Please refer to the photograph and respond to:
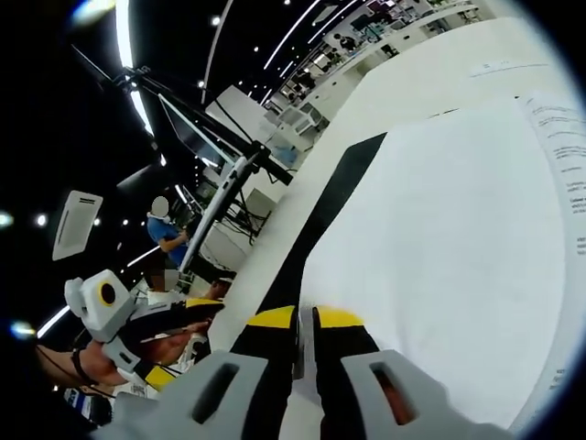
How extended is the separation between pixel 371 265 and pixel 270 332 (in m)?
0.10

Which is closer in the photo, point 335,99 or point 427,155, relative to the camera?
point 427,155

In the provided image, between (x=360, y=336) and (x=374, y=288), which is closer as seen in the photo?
(x=360, y=336)

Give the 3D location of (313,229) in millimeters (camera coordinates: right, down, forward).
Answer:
(18, 7, 258)

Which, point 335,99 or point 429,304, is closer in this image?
point 429,304

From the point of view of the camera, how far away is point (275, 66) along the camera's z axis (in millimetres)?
3958

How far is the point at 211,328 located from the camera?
1.199ft

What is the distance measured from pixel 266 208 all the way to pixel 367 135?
1.51 metres

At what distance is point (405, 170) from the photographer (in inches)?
6.81

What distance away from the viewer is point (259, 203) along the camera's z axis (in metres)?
1.73

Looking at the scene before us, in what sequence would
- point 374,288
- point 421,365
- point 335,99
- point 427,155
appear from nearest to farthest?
point 421,365
point 374,288
point 427,155
point 335,99

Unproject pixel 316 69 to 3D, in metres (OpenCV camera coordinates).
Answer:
(0.425, -4.120, 3.929)

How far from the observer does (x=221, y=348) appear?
268 millimetres

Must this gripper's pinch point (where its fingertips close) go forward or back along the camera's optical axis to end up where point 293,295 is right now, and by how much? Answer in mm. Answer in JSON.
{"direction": "forward", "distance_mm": 83}

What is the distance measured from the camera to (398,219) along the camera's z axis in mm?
147

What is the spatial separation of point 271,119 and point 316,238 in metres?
3.57

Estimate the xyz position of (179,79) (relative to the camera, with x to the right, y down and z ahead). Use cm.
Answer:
(-216.0, -257.7, 219.2)

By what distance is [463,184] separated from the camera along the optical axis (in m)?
0.10

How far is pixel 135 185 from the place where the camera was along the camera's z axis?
1.09 m

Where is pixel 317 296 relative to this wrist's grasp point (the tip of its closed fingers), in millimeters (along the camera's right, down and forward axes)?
(11, 5, 43)

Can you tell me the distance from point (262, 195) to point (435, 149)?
5.470ft

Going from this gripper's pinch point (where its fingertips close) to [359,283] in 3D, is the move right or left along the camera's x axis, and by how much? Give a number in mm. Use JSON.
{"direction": "right", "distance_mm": 42}

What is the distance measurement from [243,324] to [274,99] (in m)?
5.40

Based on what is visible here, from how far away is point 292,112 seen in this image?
2689 millimetres

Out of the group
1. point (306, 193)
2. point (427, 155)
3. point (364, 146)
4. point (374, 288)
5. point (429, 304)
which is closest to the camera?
point (429, 304)

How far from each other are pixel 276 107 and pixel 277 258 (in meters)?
5.17

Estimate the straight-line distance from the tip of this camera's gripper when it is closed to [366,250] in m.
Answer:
0.07
